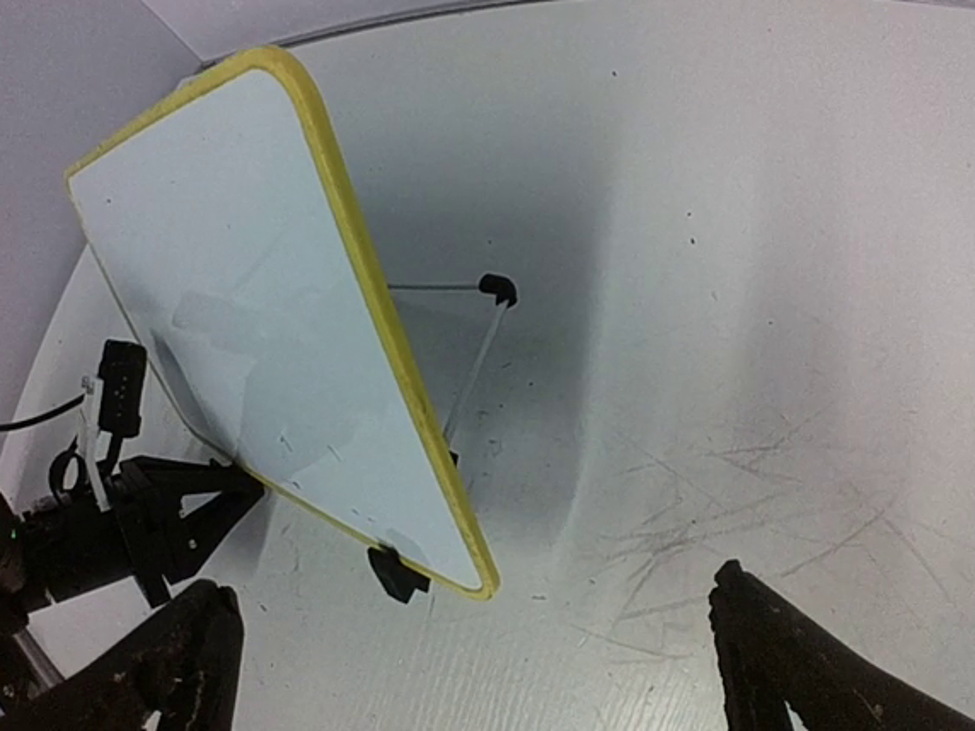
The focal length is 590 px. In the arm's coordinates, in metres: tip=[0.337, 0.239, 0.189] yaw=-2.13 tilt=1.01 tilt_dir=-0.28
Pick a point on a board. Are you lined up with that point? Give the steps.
Board: pixel (259, 341)
Spot straight below the gripper: (638, 606)
Gap right in the image ≈ -0.109 m
Gap up in the image ≈ 0.096 m
Image right, in the arm's axes = (cos(yaw), sin(yaw)) = (cos(-2.13), sin(-2.13)) = (-0.531, -0.848)
Image up, in the arm's axes = (-sin(yaw), cos(yaw)) = (0.848, -0.531)
Move = gap right × image right + gap up × image up = -0.109 × (-0.531, -0.848) + 0.096 × (0.848, -0.531) = (0.139, 0.041) m
Target = tip + move = (0.337, 0.239) + (0.139, 0.041) = (0.476, 0.280) m
Distance to move = √(0.139² + 0.041²) = 0.145 m
Lined up (within 0.02 m)? 0.145 ≥ 0.02, so no
